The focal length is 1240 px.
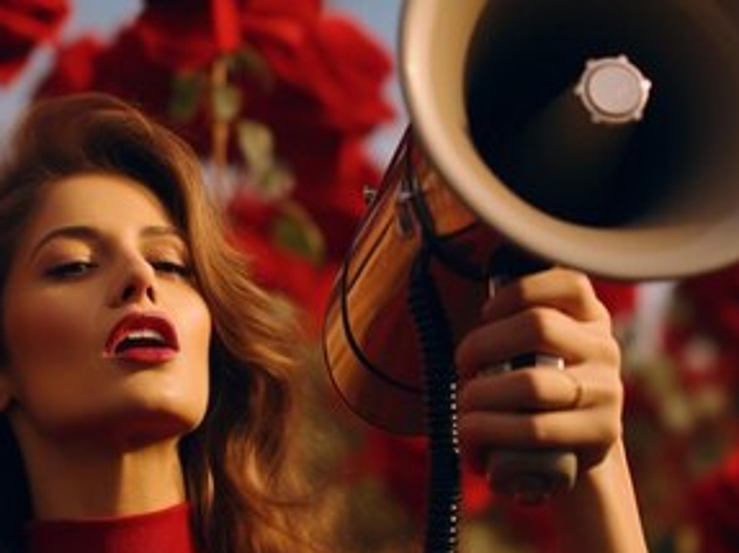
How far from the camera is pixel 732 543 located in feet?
8.66

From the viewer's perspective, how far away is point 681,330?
12.2ft

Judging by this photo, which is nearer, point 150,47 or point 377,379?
point 377,379

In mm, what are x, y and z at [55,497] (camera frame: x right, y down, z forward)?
(-425, 300, 1714)

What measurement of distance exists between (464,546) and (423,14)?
7.06 feet

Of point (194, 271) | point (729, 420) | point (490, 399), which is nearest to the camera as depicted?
point (490, 399)

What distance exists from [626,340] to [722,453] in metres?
0.82

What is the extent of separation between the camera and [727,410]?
12.6 feet

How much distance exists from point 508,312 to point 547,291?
41 millimetres

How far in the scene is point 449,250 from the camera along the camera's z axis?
1.26 m

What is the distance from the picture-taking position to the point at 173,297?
5.65ft

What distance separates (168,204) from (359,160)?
0.73 meters

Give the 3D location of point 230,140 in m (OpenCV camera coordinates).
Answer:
(-0.27, -0.27, 2.44)

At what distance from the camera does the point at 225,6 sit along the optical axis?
203cm

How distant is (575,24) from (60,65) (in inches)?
57.6

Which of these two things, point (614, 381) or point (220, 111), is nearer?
point (614, 381)

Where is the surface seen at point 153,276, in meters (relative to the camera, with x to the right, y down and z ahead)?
(-0.29, 0.00, 1.70)

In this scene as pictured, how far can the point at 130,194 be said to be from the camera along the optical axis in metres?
1.83

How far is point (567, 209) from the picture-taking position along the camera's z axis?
1.32 metres

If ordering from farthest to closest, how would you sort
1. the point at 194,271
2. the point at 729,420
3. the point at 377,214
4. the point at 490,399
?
the point at 729,420
the point at 194,271
the point at 377,214
the point at 490,399

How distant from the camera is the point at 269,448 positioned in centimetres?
196

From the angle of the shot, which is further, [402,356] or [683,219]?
[402,356]

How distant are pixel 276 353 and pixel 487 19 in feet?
2.54
